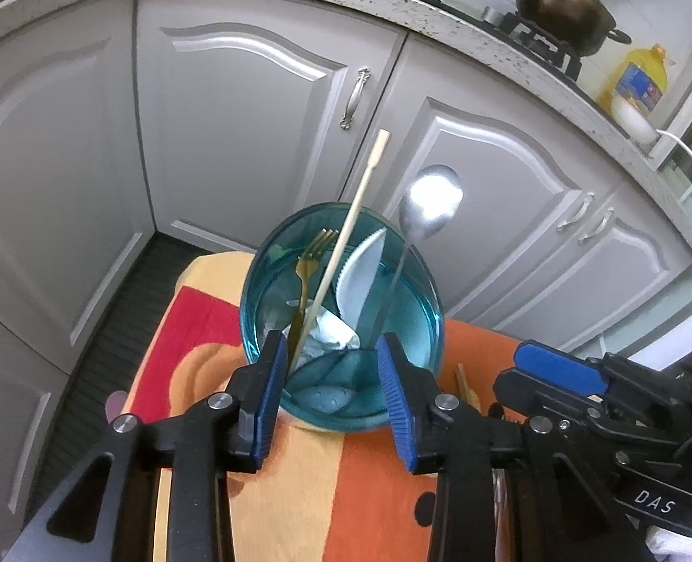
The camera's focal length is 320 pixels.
camera-nearest of the spot at pixel (553,187) and the spot at pixel (290,0) - The spot at pixel (290,0).
depth excess of the spot at pixel (292,127) over the spot at pixel (366,220) - 11.4 inches.
camera range to the spot at pixel (394,29) - 12.9 inches.
